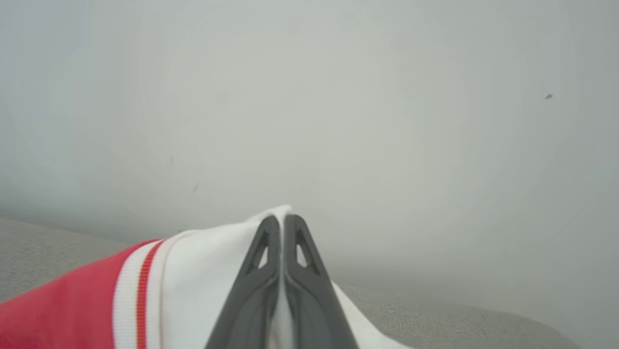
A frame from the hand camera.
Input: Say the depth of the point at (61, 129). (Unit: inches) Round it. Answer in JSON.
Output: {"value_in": 17}
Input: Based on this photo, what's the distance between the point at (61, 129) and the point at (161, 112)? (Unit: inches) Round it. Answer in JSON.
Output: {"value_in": 6}
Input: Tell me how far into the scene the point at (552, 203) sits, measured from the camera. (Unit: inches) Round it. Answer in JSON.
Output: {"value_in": 16}
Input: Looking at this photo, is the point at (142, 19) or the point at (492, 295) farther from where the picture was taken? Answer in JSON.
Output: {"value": "point at (492, 295)"}
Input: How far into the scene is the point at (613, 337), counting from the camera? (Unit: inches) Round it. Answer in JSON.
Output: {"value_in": 18}
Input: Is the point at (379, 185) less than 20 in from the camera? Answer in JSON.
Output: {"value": true}
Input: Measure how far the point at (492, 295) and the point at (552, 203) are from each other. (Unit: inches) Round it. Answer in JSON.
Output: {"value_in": 6}
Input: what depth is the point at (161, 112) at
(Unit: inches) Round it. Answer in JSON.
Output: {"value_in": 16}
